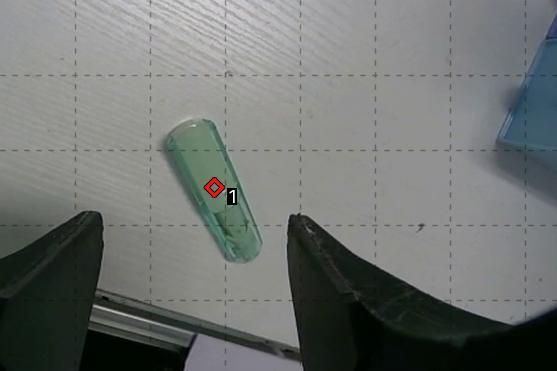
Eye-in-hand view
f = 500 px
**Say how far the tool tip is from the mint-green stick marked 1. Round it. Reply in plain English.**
About 12 centimeters.

